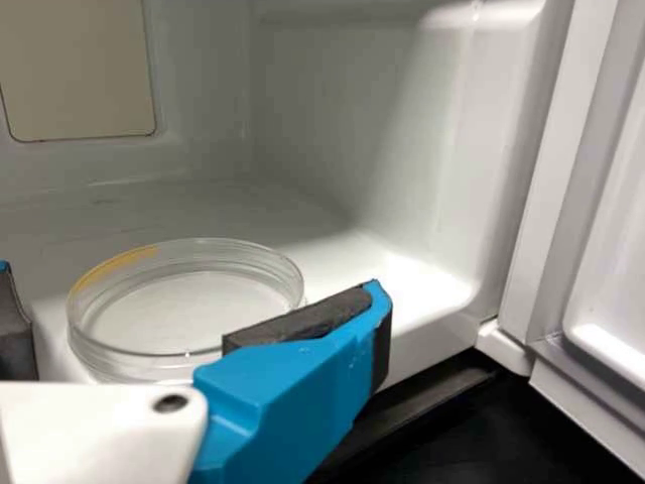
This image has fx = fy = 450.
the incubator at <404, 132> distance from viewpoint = 24.7 centimetres
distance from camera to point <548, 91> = 18.8 centimetres
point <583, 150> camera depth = 17.7 centimetres
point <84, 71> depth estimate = 33.0 centimetres
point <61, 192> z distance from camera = 34.9 centimetres
